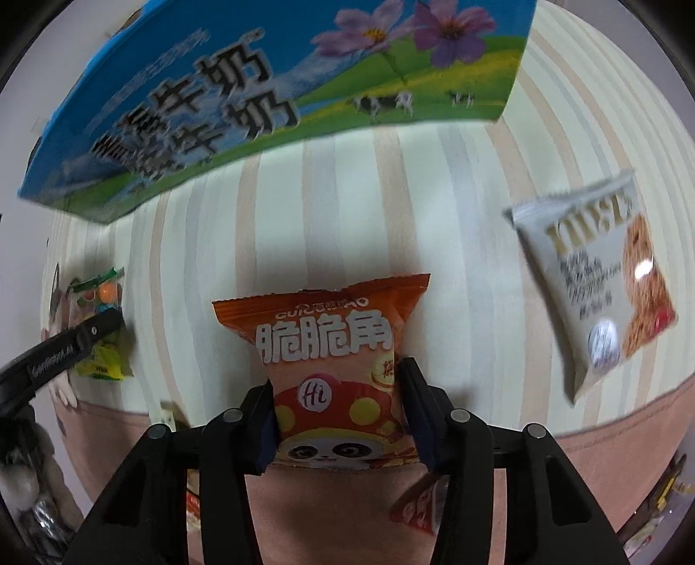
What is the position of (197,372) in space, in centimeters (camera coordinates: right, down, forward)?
(-8.4, 4.3, 12.8)

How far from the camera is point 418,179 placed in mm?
122

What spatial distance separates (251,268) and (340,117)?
3.63 inches

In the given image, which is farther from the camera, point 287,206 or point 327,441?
point 287,206

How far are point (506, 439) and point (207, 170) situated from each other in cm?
20.2

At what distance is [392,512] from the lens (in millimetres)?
113

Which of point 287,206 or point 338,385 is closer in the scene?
point 338,385

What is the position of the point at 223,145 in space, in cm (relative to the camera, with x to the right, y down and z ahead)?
(-7.1, -8.4, 12.1)

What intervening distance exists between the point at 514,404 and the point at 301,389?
101 mm

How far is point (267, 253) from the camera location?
0.421 feet

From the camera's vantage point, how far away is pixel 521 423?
10.2 centimetres

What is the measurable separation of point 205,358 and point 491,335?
0.14 m

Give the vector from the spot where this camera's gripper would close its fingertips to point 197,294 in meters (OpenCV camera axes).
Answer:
(-0.084, -0.037, 0.001)

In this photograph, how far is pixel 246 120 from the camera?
106mm

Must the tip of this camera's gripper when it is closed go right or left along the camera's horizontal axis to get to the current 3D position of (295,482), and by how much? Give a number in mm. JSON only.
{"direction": "left", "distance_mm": 30}

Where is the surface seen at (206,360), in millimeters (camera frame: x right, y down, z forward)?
(-77, 35, 127)

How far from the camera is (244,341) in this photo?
0.12 m

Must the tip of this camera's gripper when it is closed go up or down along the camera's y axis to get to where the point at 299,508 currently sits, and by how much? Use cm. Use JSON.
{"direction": "down", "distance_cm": 8.8}

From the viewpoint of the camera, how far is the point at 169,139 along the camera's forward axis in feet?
0.33

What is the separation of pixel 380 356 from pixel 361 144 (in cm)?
10.9

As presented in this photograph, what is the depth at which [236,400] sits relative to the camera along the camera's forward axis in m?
0.12

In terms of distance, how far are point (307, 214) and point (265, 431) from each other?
3.92 inches

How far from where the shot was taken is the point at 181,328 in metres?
0.13

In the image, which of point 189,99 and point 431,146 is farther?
point 431,146

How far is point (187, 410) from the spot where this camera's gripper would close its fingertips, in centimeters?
10.5
